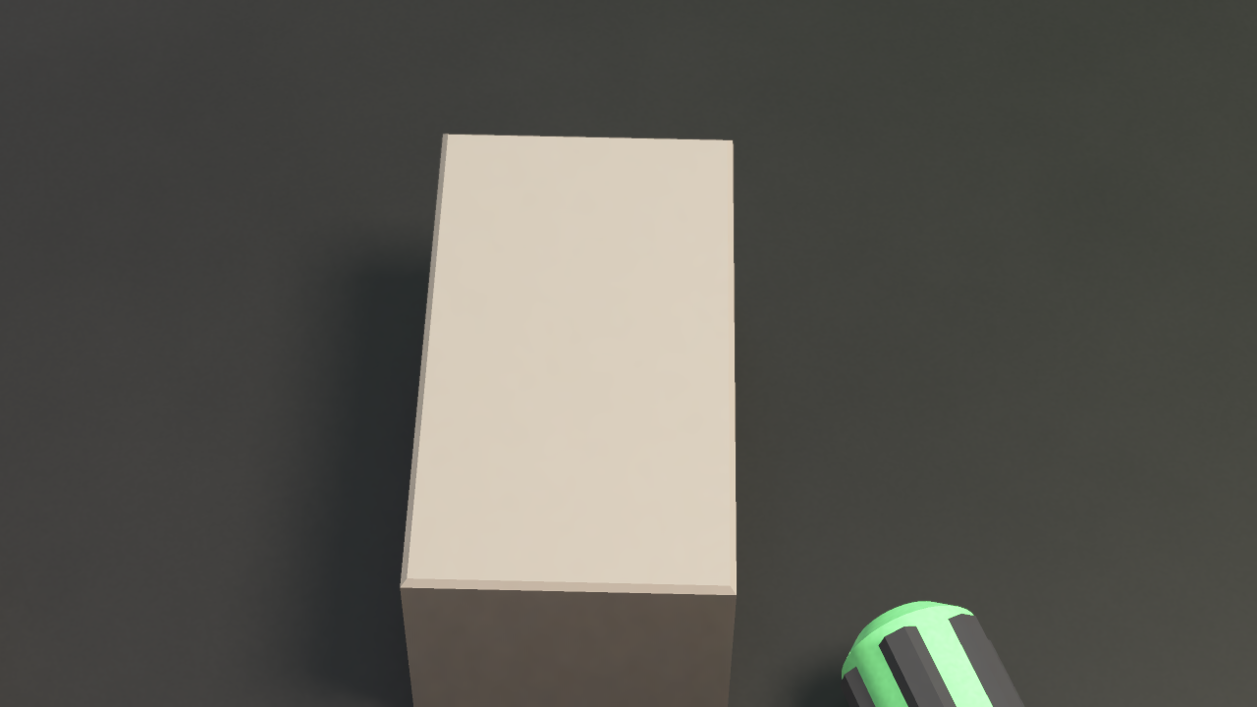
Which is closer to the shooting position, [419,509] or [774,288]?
[419,509]

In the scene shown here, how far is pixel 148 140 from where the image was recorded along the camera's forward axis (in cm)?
37.7

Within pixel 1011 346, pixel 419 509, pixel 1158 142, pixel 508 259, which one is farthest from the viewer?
pixel 1158 142

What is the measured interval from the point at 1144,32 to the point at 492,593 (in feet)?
0.537

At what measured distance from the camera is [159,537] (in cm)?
33.1

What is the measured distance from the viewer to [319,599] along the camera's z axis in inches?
12.78

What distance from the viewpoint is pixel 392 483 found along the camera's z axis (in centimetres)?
33.7

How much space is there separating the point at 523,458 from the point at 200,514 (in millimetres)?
56

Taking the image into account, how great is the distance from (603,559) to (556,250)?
49 millimetres

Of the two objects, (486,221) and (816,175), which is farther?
(816,175)

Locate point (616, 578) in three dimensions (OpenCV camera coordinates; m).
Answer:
(-0.001, 0.027, 0.291)

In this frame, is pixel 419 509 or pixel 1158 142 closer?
pixel 419 509

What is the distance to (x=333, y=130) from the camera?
0.379 m

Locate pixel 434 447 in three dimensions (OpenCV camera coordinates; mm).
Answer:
(-24, 12, 303)

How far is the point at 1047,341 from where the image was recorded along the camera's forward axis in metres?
0.354

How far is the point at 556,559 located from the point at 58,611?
74 mm

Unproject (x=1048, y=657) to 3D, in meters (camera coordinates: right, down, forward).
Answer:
(0.055, 0.040, 0.320)

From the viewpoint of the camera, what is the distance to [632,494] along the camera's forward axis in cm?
29.9

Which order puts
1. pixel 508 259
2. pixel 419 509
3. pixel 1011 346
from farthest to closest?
pixel 1011 346 > pixel 508 259 > pixel 419 509

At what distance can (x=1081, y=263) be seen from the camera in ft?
1.191

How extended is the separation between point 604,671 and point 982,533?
0.197 ft

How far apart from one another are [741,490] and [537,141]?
56 millimetres

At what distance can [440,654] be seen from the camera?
0.993ft
